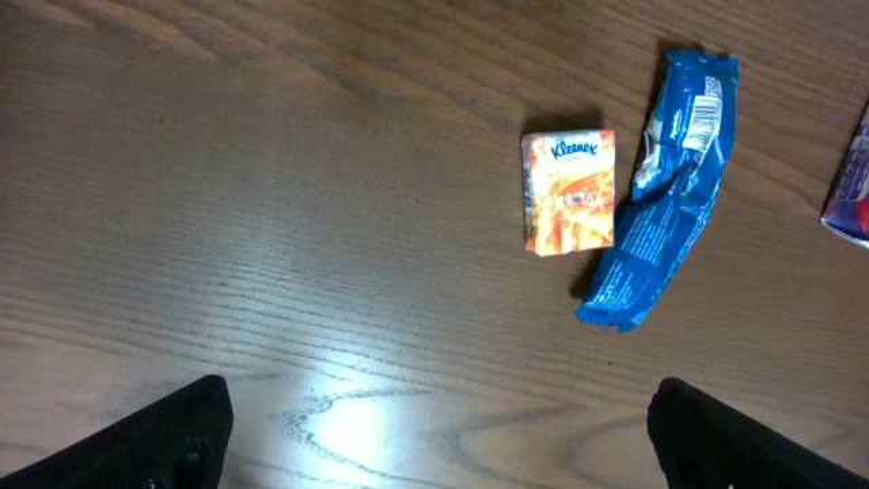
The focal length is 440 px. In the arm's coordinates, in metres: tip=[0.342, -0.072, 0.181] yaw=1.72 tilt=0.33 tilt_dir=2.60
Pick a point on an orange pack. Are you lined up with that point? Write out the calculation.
Orange pack: pixel (568, 158)
Going straight down, the gripper lands at: (371, 239)
Offset right in the picture ≈ 0.113 m
Offset up in the picture ≈ 0.052 m
Picture right, in the arm's axes = (cos(yaw), sin(yaw)) = (cos(1.72), sin(1.72)) = (-0.149, 0.989)
Picture up, in the arm's axes = (-sin(yaw), cos(yaw)) = (-0.989, -0.149)
Move = offset right * picture right + offset up * picture up = 0.113 * (-0.149, 0.989) + 0.052 * (-0.989, -0.149) = (-0.068, 0.104) m
Goal = tip + move = (0.342, -0.072) + (-0.068, 0.104) = (0.274, 0.032) m
Length of the move = sqrt((-0.068)^2 + 0.104^2) = 0.124 m
Lined up (within 0.02 m)? 0.124 >= 0.02, so no
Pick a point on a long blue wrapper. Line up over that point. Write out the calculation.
Long blue wrapper: pixel (693, 124)
Going straight down, the gripper lands at: (371, 239)
Offset right in the picture ≈ 0.193 m
Offset up in the picture ≈ 0.073 m
Picture right, in the arm's axes = (cos(yaw), sin(yaw)) = (cos(1.72), sin(1.72)) = (-0.149, 0.989)
Picture up, in the arm's axes = (-sin(yaw), cos(yaw)) = (-0.989, -0.149)
Move = offset right * picture right + offset up * picture up = 0.193 * (-0.149, 0.989) + 0.073 * (-0.989, -0.149) = (-0.101, 0.180) m
Goal = tip + move = (0.342, -0.072) + (-0.101, 0.180) = (0.241, 0.108) m
Length of the move = sqrt((-0.101)^2 + 0.180^2) = 0.206 m
Lined up before moving (within 0.02 m)? 0.206 >= 0.02, so no
